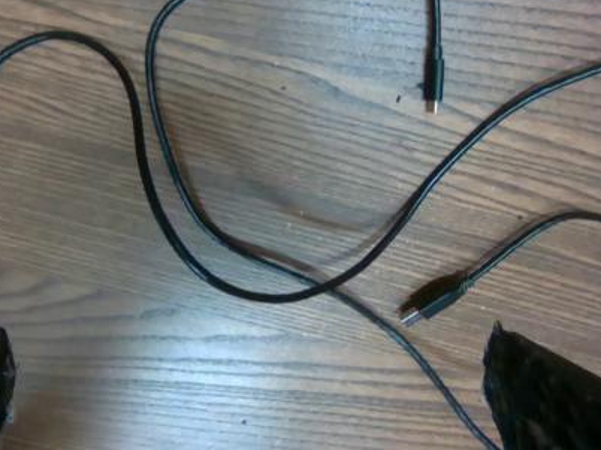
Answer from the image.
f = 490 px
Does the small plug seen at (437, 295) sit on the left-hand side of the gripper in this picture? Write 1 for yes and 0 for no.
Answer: 0
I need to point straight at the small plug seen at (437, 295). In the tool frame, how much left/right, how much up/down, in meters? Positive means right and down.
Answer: [0.111, 0.118]
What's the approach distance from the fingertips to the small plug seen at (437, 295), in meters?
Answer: 0.163
